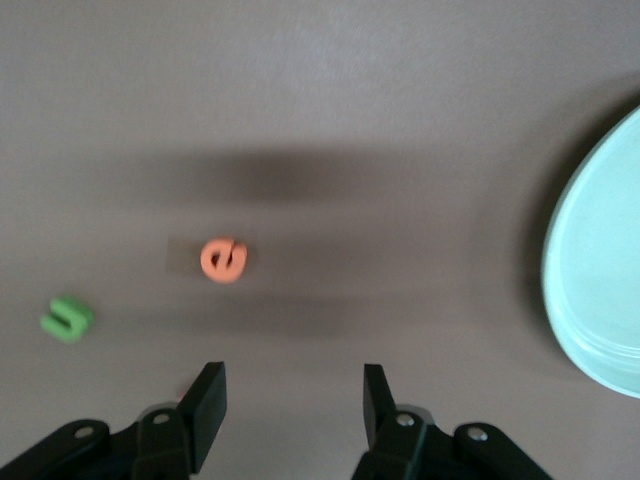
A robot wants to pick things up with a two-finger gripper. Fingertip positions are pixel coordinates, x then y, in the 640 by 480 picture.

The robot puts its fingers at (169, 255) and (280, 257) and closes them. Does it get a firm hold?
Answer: Yes

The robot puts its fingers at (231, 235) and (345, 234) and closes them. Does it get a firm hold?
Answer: No

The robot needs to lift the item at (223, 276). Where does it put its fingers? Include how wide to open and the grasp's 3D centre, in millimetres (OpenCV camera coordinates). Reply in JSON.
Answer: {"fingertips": [[190, 236], [257, 279]], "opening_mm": 47, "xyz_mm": [-59, 10, 233]}

